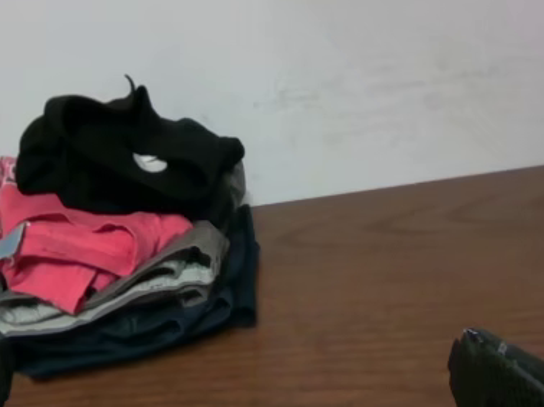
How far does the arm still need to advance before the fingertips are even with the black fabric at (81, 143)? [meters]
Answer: 0.283 meters from the fingertips.
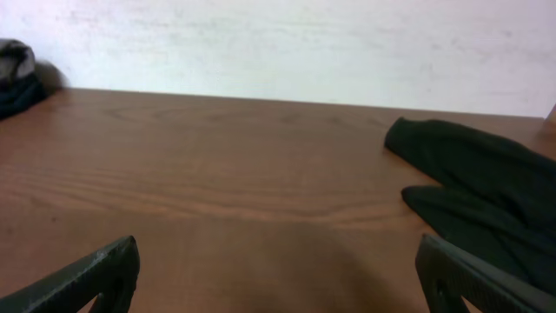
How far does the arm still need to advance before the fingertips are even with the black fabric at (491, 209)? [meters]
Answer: 0.208 meters from the fingertips.
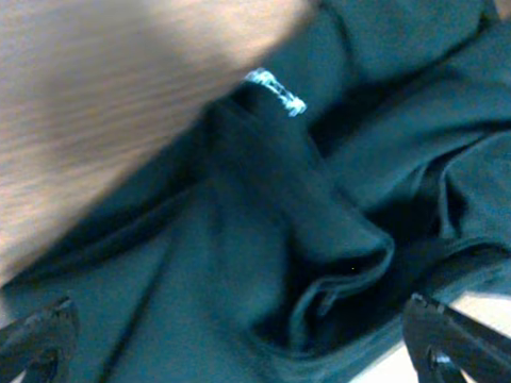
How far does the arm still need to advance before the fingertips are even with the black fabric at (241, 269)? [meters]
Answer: 0.084 meters from the fingertips.
